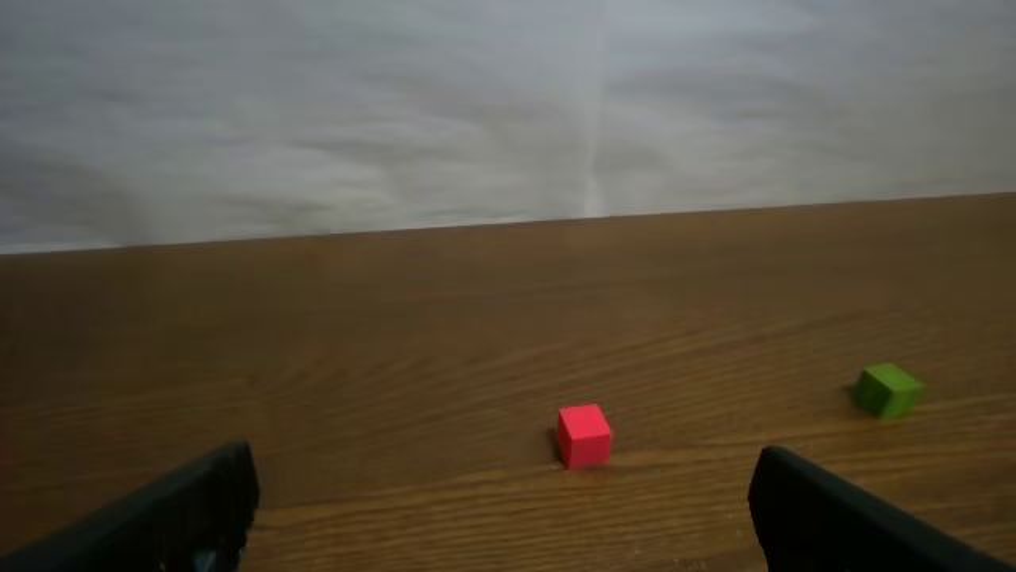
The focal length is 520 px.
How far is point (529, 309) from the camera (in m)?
0.484
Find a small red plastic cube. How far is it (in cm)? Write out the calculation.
Pixel: (583, 434)
Edge pixels: (581, 405), (588, 465)
Size in pixels = √((588 − 581)² + (465 − 405)²) = 60 px
Actual size ≈ 3.6 cm
Distance = focal length × actual size ÷ size in pixels = 520 × 3.6 ÷ 60 = 31.2 cm
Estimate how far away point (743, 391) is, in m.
0.383
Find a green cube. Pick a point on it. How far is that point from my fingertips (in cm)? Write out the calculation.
Where the fingertips would meet: at (498, 478), depth ≈ 9.6 cm
Green cube: at (886, 391), depth ≈ 35.4 cm
Ahead = object depth − fingertip depth = 35.4 − 9.6 = 25.8 cm
Right of the fingertips ≈ 27.1 cm
Down from the fingertips ≈ 3.7 cm
Straight-line distance = √(ahead² + right² + down²) = √(25.8² + 27.1² + 3.7²) = 37.6 cm
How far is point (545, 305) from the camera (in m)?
0.490
